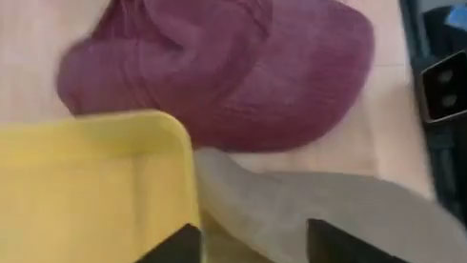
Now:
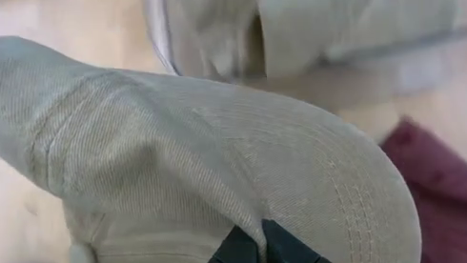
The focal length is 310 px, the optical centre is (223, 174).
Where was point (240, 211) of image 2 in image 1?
moved
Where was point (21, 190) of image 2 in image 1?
out of view
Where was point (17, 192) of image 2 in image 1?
out of view
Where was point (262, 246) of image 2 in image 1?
on the gripper
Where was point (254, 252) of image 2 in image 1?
on the gripper
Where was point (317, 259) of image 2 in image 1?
on the gripper
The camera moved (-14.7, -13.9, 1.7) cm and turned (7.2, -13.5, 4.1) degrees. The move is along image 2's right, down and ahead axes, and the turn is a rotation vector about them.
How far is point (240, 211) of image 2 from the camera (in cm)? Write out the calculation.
In image 1: it moved, so can't triangulate
Estimated depth ≈ 9.2 cm
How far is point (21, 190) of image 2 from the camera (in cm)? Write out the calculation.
In image 1: out of view, so can't triangulate
Estimated depth ≈ 30.1 cm
